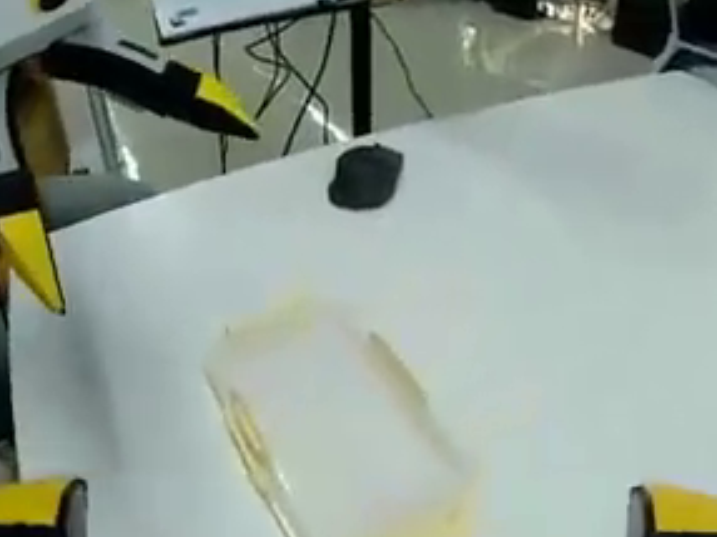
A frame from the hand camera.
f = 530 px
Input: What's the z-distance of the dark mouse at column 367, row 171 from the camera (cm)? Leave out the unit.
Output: 49.4
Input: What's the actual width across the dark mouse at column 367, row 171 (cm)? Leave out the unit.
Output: 6.5
